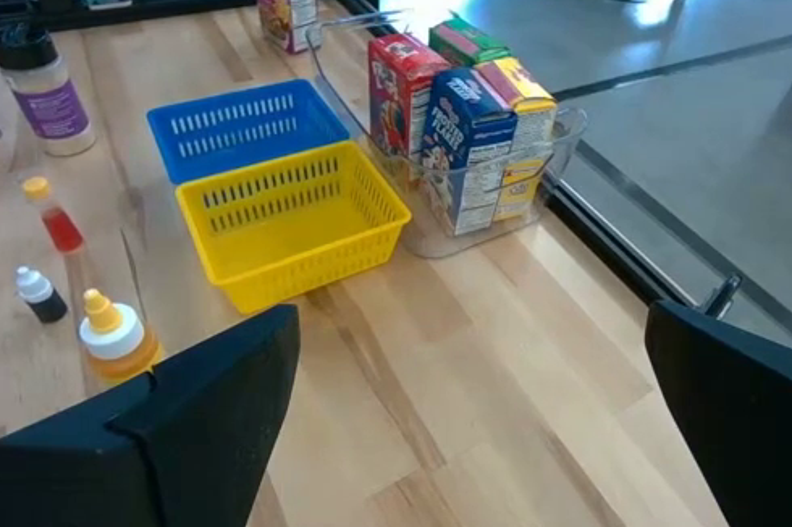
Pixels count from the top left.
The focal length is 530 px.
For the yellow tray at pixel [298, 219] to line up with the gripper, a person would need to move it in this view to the right.
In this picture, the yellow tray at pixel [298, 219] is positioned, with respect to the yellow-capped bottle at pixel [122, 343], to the right.
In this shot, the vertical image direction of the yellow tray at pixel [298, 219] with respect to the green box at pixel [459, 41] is down.
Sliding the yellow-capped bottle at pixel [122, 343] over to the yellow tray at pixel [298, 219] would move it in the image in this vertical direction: up.
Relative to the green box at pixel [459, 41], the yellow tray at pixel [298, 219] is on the left in the image.
